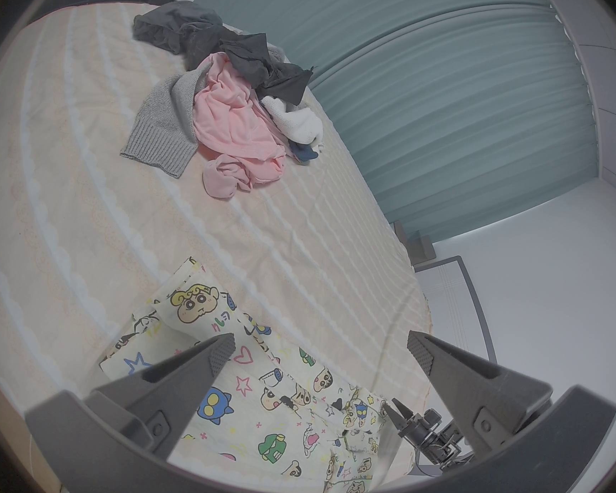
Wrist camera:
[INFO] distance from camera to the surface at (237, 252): 26.1 centimetres
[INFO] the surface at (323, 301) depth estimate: 38.0 centimetres
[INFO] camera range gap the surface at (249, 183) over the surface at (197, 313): 14.8 centimetres
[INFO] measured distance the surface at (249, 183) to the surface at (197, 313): 23.2 centimetres
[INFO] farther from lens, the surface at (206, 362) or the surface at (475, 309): The surface at (475, 309)
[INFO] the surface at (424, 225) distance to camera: 157.7 centimetres
